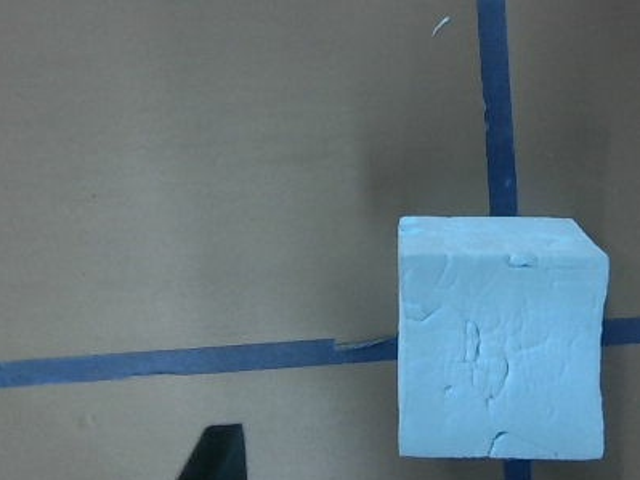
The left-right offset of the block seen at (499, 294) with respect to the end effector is 1.2 cm to the right.
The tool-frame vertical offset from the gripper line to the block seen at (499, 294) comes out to 1.7 cm up.
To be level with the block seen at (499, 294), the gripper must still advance 5.0 cm.
